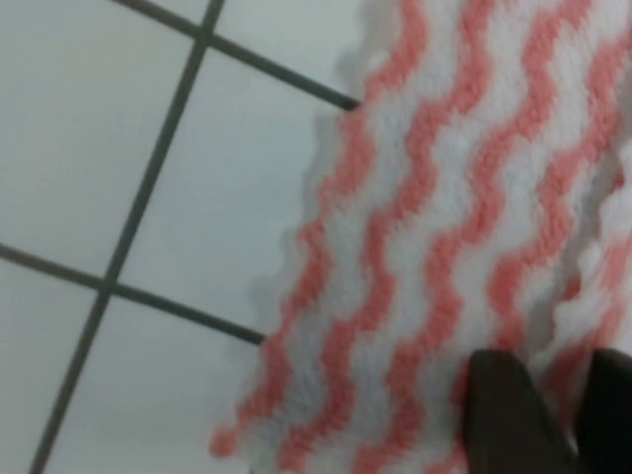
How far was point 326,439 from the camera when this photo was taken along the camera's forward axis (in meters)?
0.116

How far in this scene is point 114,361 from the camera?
0.112 m

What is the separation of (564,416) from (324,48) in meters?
0.082

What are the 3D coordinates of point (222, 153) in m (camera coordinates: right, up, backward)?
(-0.016, 0.016, -0.107)

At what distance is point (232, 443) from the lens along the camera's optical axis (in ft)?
0.383

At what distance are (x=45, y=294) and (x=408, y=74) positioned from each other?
0.253 feet

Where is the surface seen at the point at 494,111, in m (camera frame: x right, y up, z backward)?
(0.033, 0.024, -0.108)

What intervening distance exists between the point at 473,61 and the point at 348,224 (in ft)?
0.119

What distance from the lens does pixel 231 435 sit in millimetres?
116

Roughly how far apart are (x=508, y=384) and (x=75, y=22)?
0.308ft

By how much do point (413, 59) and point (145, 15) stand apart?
0.047 m

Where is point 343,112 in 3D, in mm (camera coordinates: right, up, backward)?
(6, 24, -108)

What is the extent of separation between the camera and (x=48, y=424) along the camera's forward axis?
0.114 m

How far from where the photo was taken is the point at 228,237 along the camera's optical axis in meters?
0.108

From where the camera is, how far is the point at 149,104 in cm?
10.5

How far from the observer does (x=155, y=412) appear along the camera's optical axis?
114 mm

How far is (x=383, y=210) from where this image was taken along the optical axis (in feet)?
0.359

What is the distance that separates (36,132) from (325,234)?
0.176 ft
